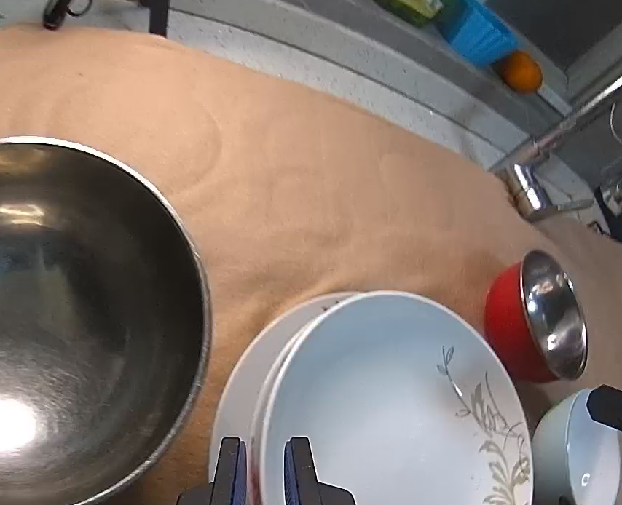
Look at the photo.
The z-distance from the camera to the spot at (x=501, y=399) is 25.0 cm.
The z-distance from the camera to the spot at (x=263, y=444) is 15.7 cm.
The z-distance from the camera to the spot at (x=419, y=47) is 52.4 cm.
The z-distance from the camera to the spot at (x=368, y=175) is 36.9 cm.
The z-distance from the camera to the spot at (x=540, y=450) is 28.1 cm.
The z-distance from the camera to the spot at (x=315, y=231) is 30.0 cm.
